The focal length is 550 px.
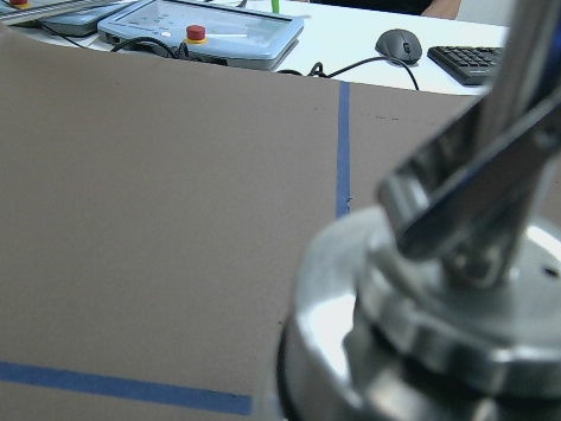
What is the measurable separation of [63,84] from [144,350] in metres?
0.323

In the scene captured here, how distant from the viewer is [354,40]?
0.995 metres

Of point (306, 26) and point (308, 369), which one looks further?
point (306, 26)

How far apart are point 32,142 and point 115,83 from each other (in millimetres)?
125

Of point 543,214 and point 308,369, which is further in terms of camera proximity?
point 543,214

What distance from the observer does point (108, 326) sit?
278 millimetres

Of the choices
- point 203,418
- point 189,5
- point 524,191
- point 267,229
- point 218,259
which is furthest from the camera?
point 189,5

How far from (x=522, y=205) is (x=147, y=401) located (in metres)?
0.214

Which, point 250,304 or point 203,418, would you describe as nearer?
point 203,418

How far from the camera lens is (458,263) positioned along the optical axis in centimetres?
8.0

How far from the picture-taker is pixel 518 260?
0.084 meters

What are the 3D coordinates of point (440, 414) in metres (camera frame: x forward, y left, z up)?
(0.075, -0.022, -0.028)

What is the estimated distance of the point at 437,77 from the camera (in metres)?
0.887

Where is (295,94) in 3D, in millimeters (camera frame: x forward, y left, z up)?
(535, -15, 114)

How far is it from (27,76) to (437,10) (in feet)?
4.056

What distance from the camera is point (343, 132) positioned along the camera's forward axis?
479 mm

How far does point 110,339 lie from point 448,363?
227mm

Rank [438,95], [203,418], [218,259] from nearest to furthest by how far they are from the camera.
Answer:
1. [203,418]
2. [218,259]
3. [438,95]

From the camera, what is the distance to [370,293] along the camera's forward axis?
0.084 metres

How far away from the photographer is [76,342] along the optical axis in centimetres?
26.8

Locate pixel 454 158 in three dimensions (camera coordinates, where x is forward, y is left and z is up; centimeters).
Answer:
(7.8, -2.5, 0.7)

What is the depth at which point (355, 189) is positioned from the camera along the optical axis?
407mm
